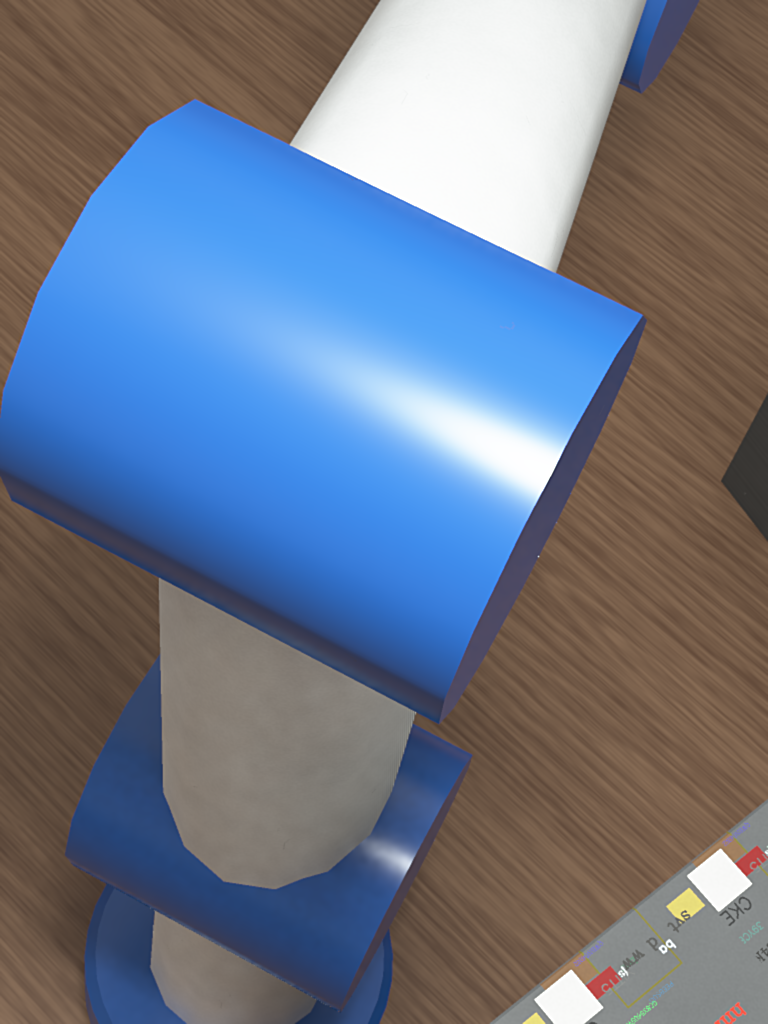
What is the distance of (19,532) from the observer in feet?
2.724

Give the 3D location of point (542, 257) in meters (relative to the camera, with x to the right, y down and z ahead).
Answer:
(0.034, -0.055, 0.406)

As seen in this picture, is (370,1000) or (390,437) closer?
(390,437)

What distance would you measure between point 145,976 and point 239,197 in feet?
1.409

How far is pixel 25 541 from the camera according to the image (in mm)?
828

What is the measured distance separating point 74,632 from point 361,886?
0.978 feet

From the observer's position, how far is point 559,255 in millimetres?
434

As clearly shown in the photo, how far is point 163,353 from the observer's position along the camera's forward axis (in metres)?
0.332

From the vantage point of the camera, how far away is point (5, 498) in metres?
0.838

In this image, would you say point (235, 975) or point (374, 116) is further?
point (235, 975)

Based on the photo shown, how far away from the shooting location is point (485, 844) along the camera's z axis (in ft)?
2.568

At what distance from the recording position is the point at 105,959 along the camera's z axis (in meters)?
0.701

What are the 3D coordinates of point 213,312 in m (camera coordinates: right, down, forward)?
(-0.030, -0.035, 0.333)

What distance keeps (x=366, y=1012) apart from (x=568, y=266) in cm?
41.1

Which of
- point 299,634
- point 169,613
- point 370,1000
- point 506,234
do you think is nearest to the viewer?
point 299,634

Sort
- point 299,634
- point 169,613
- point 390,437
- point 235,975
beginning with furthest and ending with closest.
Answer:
1. point 235,975
2. point 169,613
3. point 299,634
4. point 390,437

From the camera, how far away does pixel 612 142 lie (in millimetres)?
1002

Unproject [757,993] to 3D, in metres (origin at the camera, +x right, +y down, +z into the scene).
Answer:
(0.094, 0.121, 0.473)

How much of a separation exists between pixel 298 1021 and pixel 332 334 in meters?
0.429

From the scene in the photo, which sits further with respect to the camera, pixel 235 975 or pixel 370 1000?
pixel 370 1000

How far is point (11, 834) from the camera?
75.8 cm

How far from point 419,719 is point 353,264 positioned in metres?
0.490

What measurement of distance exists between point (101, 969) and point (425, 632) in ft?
1.340
